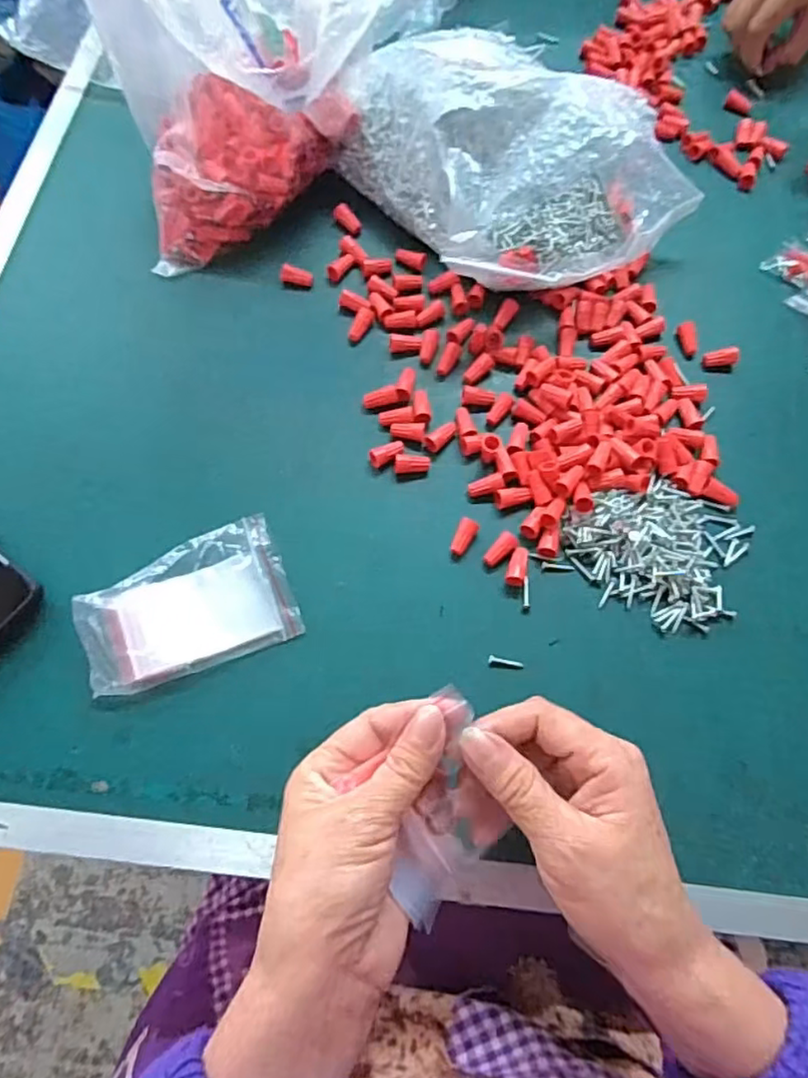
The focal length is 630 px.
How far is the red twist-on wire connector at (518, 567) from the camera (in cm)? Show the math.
Edge pixels: (523, 546), (512, 588)
True span ≈ 2.6 cm
Span in the image = √((523 − 512)² + (588 − 546)²) = 43 px
Distance = focal length × true span / span in the image = 630 × 2.6 / 43 = 38.1 cm
